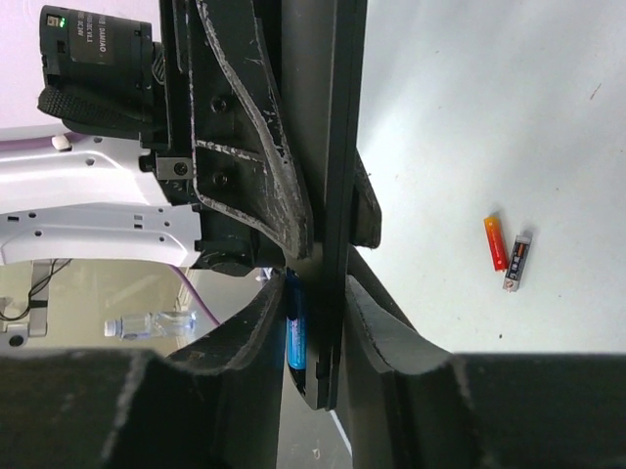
Horizontal direction for moving the blue battery at pixel (296,313) to the red-orange battery at pixel (492,224)? (left/right)

Right

with the blue battery at pixel (296,313) as reference, is the red-orange battery at pixel (492,224) up or down in the image

Up

If the gripper were moved 7 cm forward, would its fingertips stop short of the red-orange battery at pixel (492,224)?

Yes

To end up at the red-orange battery at pixel (492,224), does the blue battery at pixel (296,313) have to move farther from the camera or closer to it?

Farther

